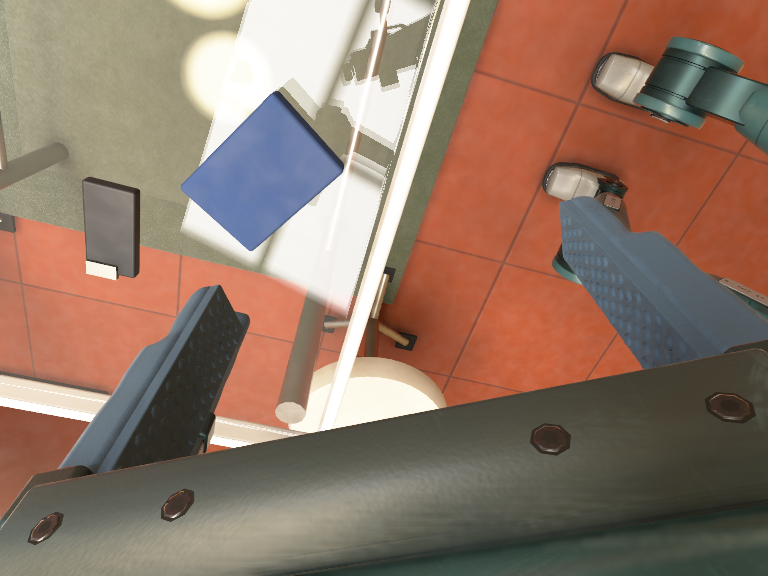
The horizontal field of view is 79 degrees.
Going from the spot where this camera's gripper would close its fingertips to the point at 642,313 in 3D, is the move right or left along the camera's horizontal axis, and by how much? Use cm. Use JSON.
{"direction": "right", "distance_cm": 5.2}

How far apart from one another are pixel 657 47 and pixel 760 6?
0.216m

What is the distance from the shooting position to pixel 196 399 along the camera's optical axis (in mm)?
125

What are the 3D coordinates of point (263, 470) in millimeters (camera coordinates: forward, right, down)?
(65, -17, 25)

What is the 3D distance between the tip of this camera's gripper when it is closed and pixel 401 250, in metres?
1.155

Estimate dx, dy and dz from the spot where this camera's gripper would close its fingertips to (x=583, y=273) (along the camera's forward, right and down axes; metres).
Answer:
(-0.023, 0.054, 0.002)

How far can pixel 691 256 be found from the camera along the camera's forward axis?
1.329 metres

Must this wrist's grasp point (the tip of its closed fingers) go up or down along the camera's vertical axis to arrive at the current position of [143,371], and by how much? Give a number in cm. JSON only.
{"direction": "down", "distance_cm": 2.7}

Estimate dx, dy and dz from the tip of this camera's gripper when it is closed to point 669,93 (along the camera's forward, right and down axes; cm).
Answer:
(49.7, 39.9, -26.7)

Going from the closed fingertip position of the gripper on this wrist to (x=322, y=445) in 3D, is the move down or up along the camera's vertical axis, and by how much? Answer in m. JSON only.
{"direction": "down", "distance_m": 0.028}

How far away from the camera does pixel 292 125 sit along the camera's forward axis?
40.4 cm

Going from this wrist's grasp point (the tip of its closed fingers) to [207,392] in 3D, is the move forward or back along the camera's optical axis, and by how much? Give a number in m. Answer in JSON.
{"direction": "back", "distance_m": 0.020}

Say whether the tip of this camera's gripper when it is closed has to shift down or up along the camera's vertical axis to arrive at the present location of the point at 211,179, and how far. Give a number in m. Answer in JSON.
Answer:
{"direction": "up", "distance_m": 0.095}

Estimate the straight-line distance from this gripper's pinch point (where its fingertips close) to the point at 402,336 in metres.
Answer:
1.309

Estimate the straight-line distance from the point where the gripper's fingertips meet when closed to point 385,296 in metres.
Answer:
1.229

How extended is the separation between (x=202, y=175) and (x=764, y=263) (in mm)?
1566

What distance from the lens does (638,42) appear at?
41.25 inches

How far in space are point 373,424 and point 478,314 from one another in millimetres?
1398

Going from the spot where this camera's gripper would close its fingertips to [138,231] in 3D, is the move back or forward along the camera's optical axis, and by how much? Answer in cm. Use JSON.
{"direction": "forward", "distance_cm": 32.2}

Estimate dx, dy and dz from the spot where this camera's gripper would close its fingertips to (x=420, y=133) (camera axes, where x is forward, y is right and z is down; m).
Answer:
(0.278, 0.032, -0.138)
